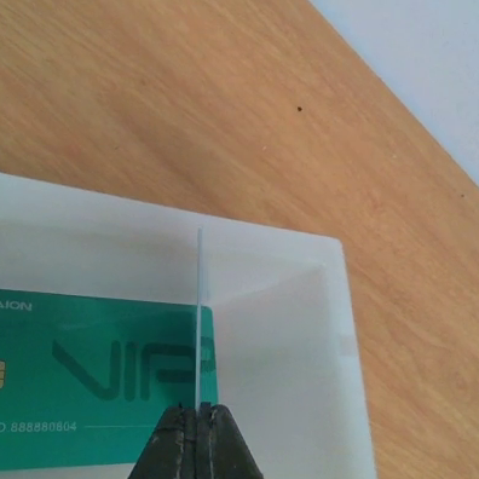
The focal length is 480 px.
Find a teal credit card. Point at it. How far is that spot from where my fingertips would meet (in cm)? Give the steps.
Where the fingertips would meet: pixel (196, 435), depth ≈ 9.5 cm
Teal credit card: pixel (71, 379), depth ≈ 15.3 cm
Ahead = object depth - fingertip depth = 15.3 - 9.5 = 5.8 cm
Right of the fingertips ≈ -4.0 cm
Down from the fingertips ≈ 0.2 cm
Straight-line distance = √(ahead² + right² + down²) = √(5.8² + (-4.0)² + 0.2²) = 7.0 cm
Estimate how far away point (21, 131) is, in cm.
19.3
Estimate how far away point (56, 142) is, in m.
0.200
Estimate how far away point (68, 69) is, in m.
0.213
